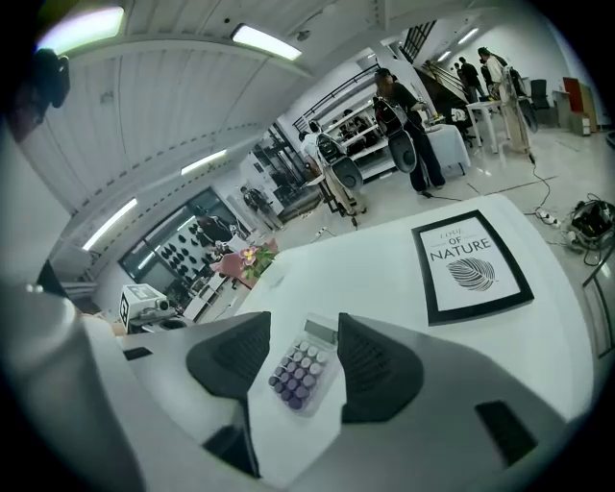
Q1. Can you see whether the surface at 305,239 or the calculator at 297,376 is farther from the camera? Format: JSON
A1. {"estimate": "surface at 305,239"}

Q2. Say the depth of the surface at 206,179. Give it in meters. Format: JSON
A2. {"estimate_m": 3.86}

Q3. For this image, determine the depth of the surface at 390,279. Give it in meters. Format: JSON
A3. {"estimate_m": 0.25}

